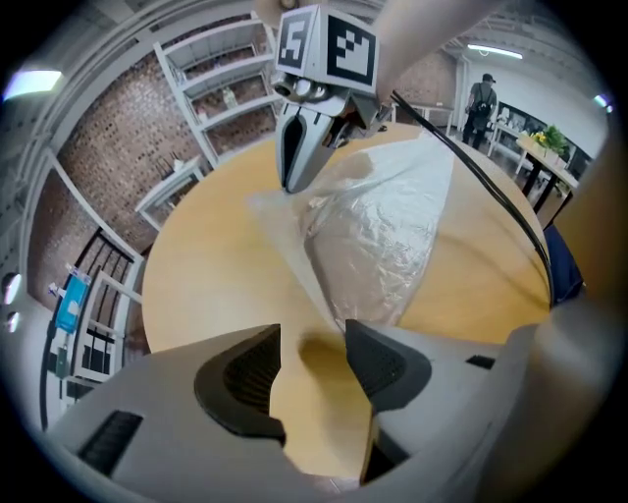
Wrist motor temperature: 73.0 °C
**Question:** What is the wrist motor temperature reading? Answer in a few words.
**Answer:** 73.0 °C

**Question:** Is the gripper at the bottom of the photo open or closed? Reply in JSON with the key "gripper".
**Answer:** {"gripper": "open"}

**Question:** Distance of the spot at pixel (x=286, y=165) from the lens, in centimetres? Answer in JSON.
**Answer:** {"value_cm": 18.4}

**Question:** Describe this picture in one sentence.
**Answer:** A wide-angle view from a gripper shows a round wooden table with a clear plastic sheet or bag on it, a second gripper with black-and-white markers above it, and a room with brick walls, white shelves and a person in the background.

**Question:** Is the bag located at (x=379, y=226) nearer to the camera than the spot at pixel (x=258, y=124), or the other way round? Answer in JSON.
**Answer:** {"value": "bag located at (x=379, y=226)"}

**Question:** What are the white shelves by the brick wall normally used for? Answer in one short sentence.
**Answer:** They are used for storing or displaying things.

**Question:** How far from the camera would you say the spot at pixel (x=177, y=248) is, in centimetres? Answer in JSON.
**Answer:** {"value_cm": 23.4}

